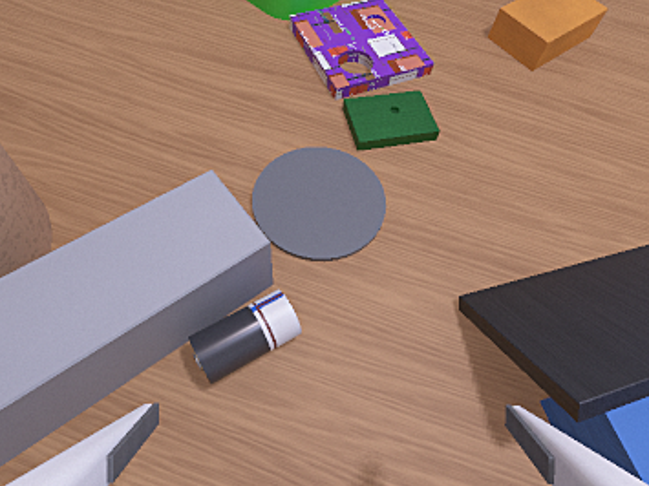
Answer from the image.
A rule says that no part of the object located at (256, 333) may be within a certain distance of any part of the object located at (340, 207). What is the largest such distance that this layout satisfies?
30 millimetres

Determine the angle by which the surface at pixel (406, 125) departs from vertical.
88°

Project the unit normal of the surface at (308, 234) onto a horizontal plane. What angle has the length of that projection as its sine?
0°

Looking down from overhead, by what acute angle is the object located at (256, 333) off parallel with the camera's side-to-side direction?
31°

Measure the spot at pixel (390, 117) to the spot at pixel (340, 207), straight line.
82 millimetres

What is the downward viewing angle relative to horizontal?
61°

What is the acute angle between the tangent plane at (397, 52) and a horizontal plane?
0°

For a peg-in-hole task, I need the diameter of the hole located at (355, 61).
27 millimetres

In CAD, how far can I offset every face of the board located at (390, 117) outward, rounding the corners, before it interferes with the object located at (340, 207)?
8 millimetres

